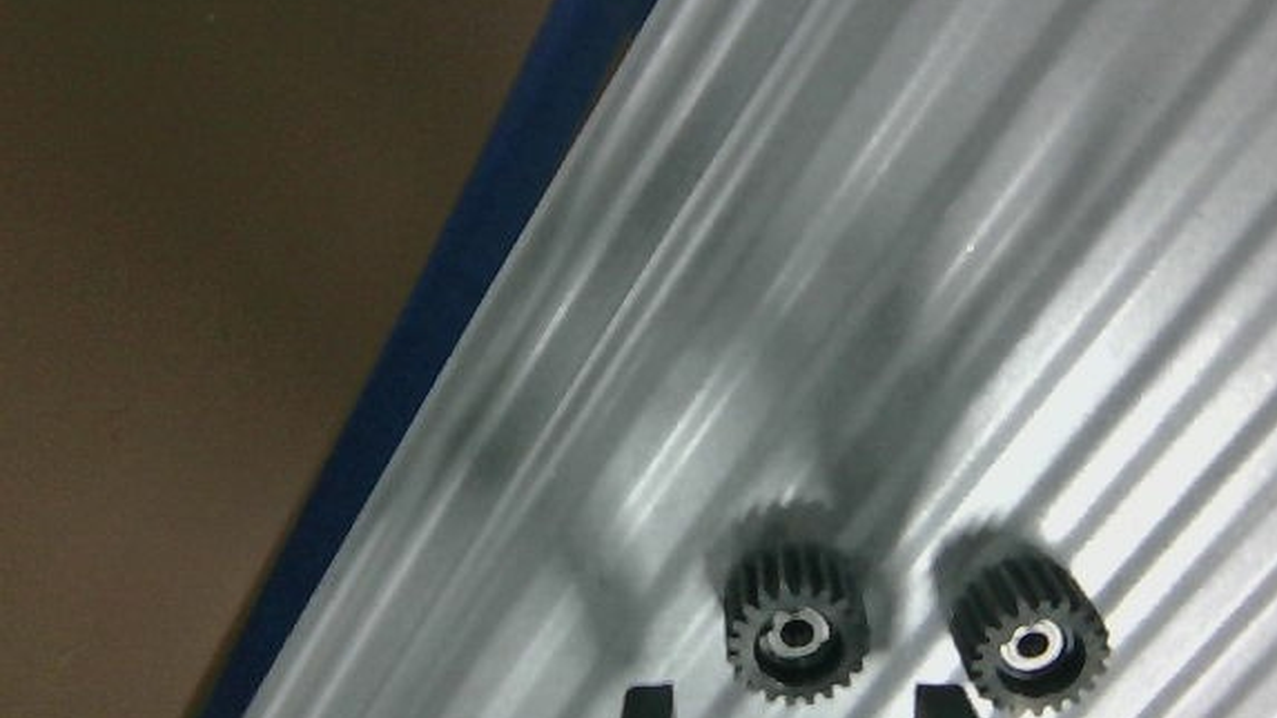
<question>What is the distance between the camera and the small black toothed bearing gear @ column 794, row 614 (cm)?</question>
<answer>approx. 15.4cm</answer>
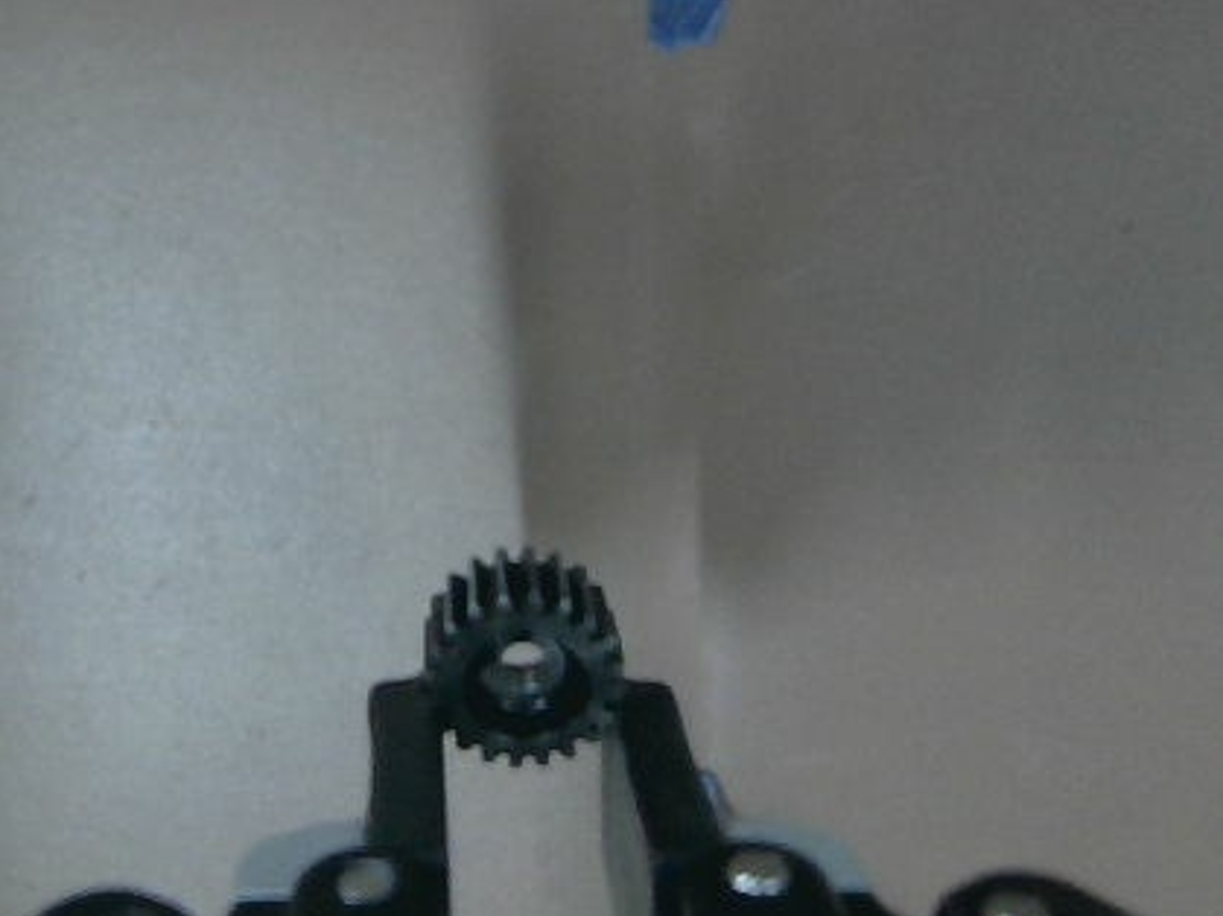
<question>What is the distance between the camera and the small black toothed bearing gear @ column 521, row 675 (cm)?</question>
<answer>approx. 15.8cm</answer>
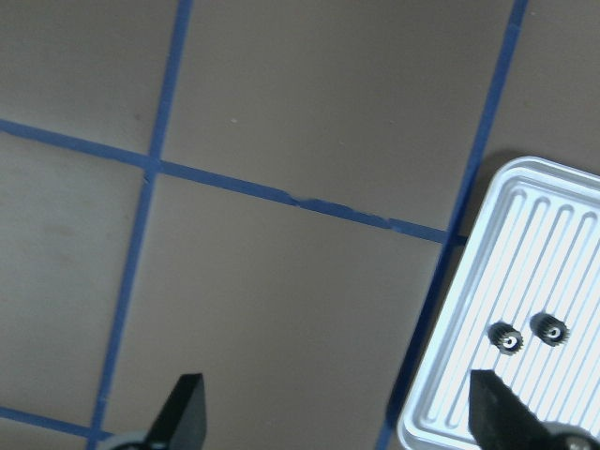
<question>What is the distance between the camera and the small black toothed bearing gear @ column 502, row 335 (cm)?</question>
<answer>approx. 34.9cm</answer>
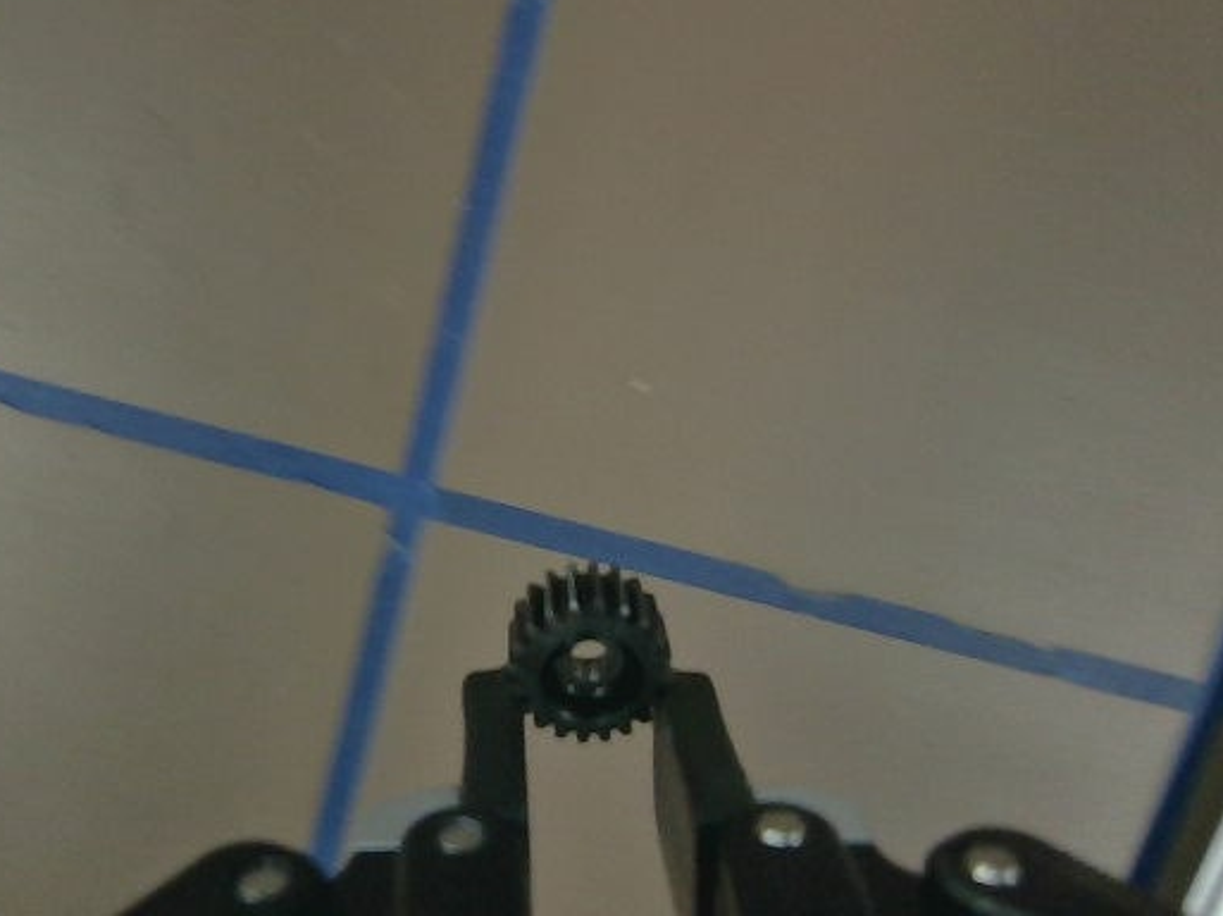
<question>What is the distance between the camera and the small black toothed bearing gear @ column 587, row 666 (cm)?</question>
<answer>approx. 16.6cm</answer>
